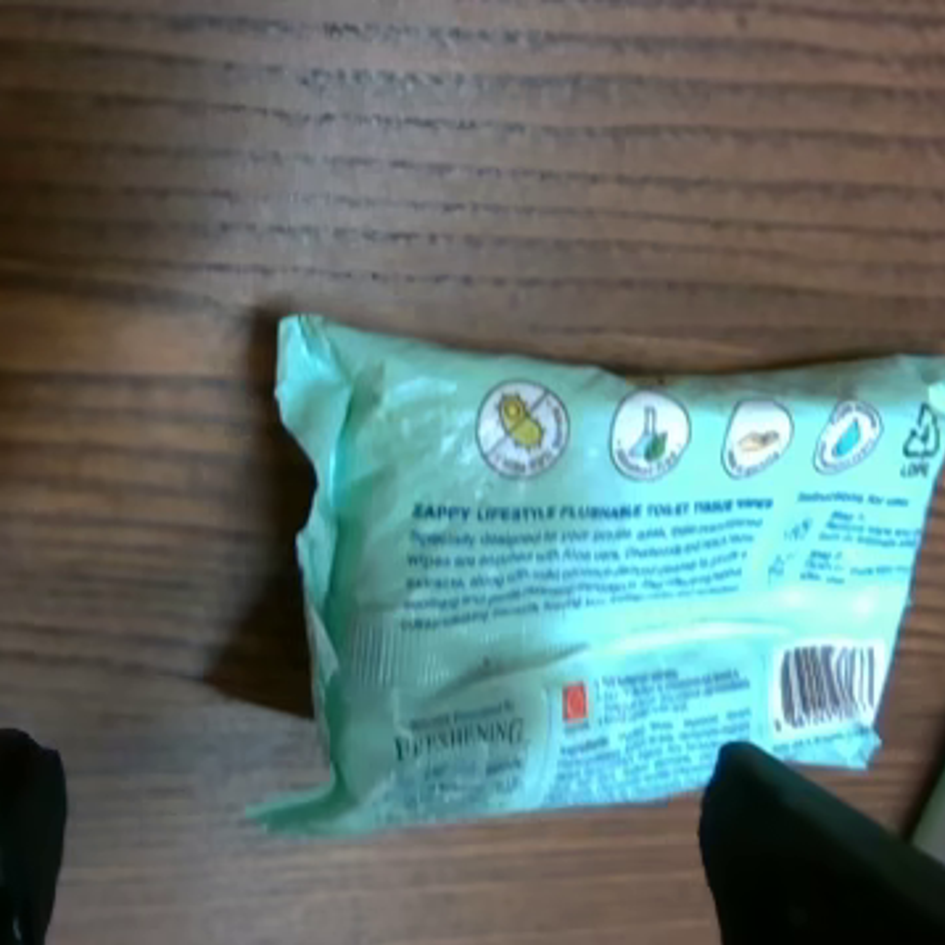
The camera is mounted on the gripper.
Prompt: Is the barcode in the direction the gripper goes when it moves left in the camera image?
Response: No

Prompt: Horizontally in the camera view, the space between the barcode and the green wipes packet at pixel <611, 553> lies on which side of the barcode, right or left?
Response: Left

